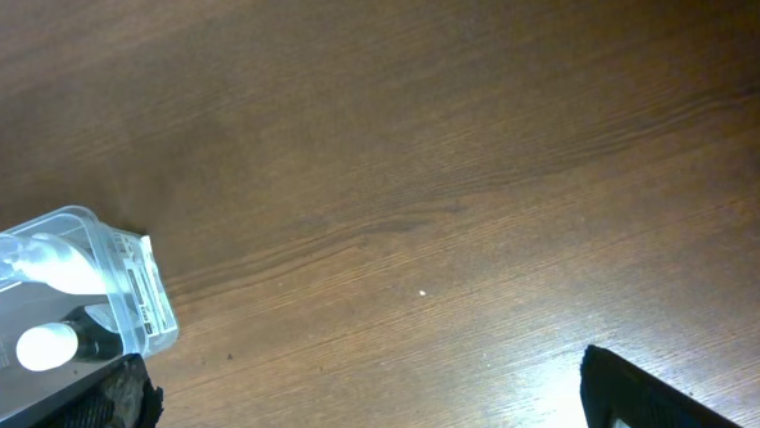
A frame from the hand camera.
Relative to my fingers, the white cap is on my left.
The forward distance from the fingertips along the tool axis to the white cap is 6 inches.
